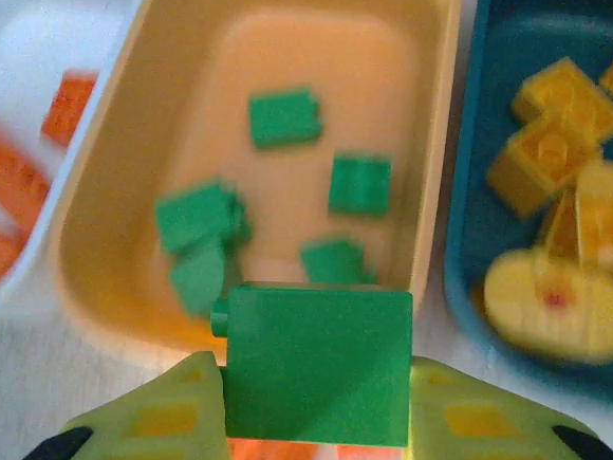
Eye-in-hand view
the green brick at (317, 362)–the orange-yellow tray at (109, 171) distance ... 0.169 metres
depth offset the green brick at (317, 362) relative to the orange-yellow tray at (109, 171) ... -0.124 metres
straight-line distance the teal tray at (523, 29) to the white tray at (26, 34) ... 0.347 metres
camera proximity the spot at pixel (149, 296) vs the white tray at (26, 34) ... the spot at pixel (149, 296)
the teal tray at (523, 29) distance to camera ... 0.260 metres
